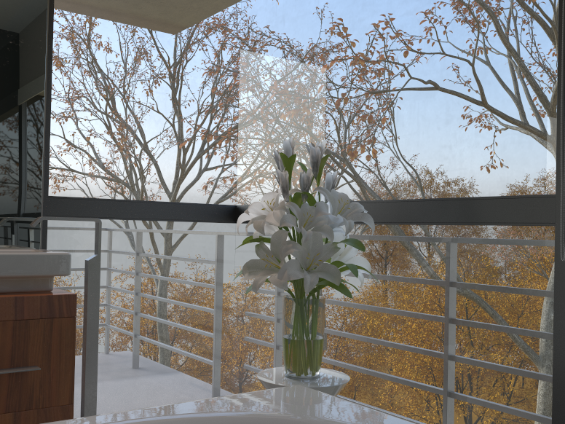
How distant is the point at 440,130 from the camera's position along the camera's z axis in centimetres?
429

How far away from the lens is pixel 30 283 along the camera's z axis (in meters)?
2.36

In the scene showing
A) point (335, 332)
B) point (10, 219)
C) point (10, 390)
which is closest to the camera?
point (10, 390)

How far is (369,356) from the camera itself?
50517mm

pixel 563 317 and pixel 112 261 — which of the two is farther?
pixel 112 261

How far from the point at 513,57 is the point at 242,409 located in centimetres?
1255

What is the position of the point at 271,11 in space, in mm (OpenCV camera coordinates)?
(-95, -1797, 5810)

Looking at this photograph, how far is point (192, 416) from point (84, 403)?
1.18 metres

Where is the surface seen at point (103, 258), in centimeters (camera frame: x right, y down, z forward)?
(-145, 38, 524)

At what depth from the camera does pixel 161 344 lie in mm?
8533

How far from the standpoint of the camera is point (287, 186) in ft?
6.71

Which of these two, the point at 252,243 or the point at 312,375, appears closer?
the point at 312,375

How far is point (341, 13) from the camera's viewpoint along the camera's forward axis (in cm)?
512

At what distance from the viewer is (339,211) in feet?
6.84

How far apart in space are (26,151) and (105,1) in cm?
635

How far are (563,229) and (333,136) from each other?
3299mm

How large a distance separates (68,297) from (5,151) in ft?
2.42

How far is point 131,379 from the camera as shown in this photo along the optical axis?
808 centimetres

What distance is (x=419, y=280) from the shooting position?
19.9 ft

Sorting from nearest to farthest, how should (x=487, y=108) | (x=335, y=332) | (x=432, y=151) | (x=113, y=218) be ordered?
(x=113, y=218) → (x=432, y=151) → (x=335, y=332) → (x=487, y=108)

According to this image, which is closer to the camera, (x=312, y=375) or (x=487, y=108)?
(x=312, y=375)

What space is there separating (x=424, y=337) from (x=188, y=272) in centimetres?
3110

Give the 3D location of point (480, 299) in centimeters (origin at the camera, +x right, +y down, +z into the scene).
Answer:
(426, 188, 1394)
